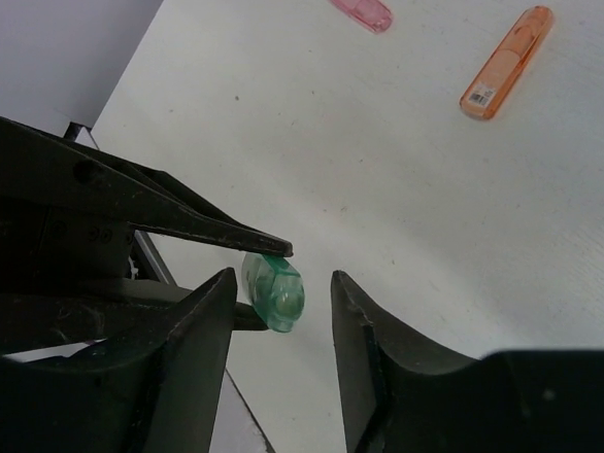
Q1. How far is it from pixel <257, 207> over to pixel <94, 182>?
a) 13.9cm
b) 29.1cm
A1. b)

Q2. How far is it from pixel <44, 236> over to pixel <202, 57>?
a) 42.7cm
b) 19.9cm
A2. a)

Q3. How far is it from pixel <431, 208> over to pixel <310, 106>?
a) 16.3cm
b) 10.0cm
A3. a)

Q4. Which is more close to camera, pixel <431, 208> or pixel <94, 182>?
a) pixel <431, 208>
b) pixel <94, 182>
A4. b)

